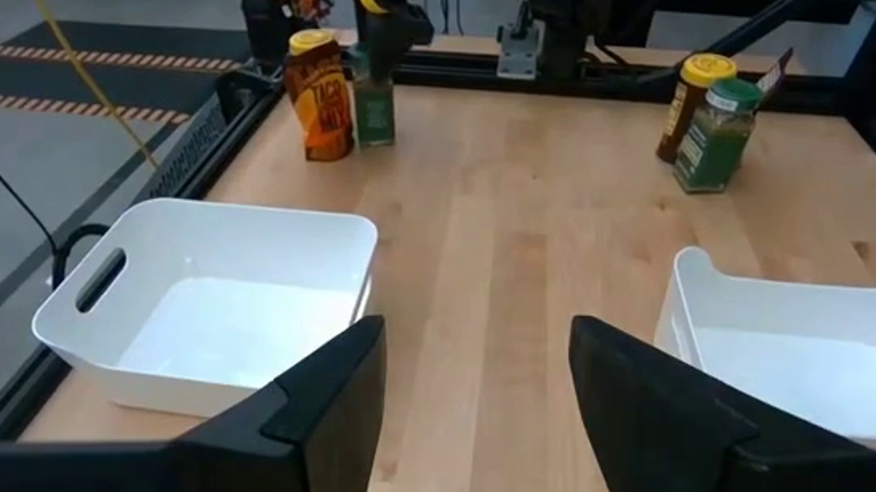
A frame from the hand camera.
Q: The green-lidded spice jar at (713, 143) — how wide is it in reality?
[1] 82 mm [2] 51 mm
A: [2]
Q: How far does the green-lidded spice jar at (713, 143) sit from the yellow-lidded jar at (707, 68)?
[1] 141 mm [2] 23 mm [3] 77 mm [4] 42 mm
A: [3]
Q: Guess the length of the green-lidded spice jar at (713, 143).
[1] 110 mm [2] 201 mm
A: [1]
